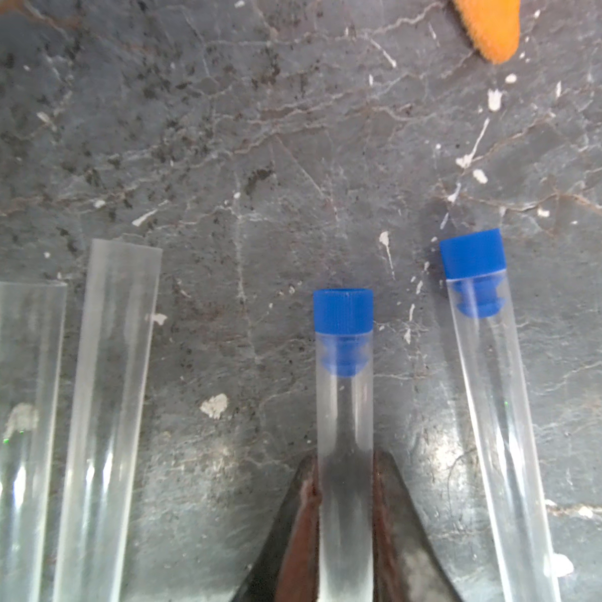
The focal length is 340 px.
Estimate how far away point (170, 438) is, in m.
0.10
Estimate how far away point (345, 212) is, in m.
0.10
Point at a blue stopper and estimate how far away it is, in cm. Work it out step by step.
Position in the image: (472, 254)
Endpoints: (443, 261), (503, 248)
Size in the image = sqrt((503 - 443)^2 + (261 - 248)^2) = 61 px
Real size: about 1.5 cm
Distance from the camera = focal length * real size / size in the image = 340 * 1.5 / 61 = 8.4 cm
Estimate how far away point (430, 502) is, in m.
0.10
